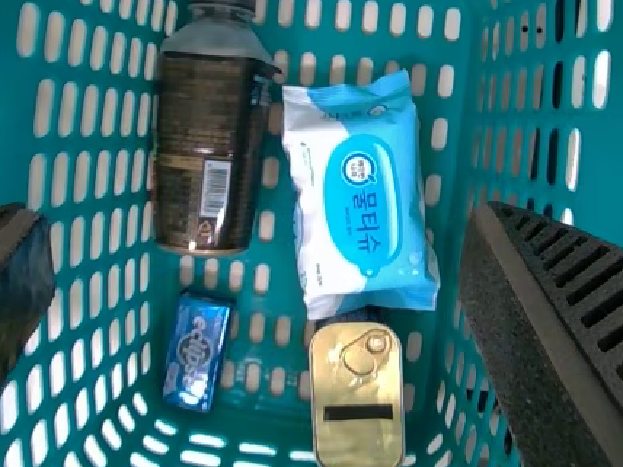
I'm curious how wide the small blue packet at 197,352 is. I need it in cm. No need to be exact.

3 cm.

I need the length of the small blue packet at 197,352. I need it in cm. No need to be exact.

8 cm.

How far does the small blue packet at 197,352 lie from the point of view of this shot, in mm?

382 mm.

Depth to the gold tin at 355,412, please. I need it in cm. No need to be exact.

35 cm.

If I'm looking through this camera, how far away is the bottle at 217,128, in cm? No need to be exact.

32 cm.

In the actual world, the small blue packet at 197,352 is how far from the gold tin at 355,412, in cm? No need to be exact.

11 cm.

